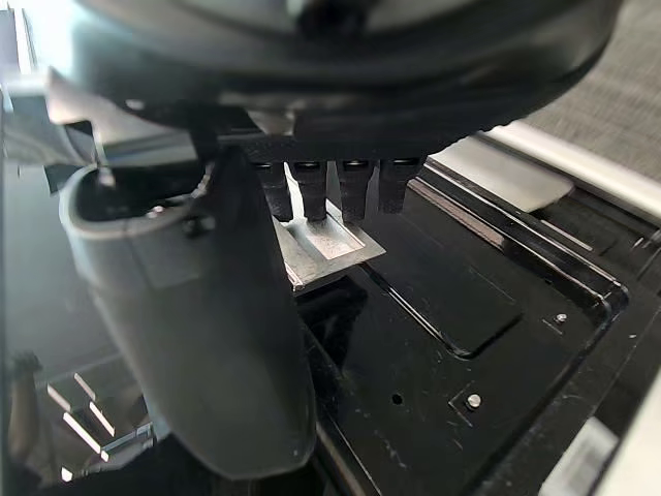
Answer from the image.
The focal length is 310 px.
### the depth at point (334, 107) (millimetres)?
I'd estimate 52 mm.

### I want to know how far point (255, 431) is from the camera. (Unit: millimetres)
Close to 70 mm.

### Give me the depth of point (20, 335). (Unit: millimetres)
I'd estimate 137 mm.

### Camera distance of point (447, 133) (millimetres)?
Maybe 61 mm.

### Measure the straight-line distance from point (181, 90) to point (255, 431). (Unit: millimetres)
Somewhere around 68 mm.

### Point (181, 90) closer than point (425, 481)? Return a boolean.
true

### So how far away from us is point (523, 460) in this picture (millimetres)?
Its depth is about 110 mm.

